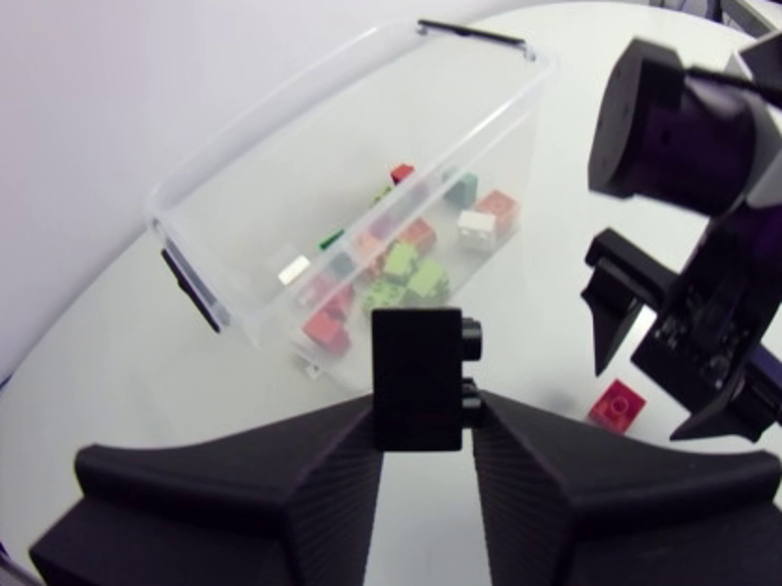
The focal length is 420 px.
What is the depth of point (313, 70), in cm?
31.4
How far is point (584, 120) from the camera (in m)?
0.48
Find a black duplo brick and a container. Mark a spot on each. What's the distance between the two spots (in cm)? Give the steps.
Black duplo brick: pixel (418, 373), depth ≈ 9.6 cm
Container: pixel (337, 111), depth ≈ 35.1 cm
Difference across the image ≈ 19.5 cm
Depth difference = 35.1 - 9.6 = 25.5 cm
Total distance = sqrt(difference across the image^2 + depth difference^2) = sqrt(19.5^2 + 25.5^2) = 32.1 cm
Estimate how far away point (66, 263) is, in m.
0.46
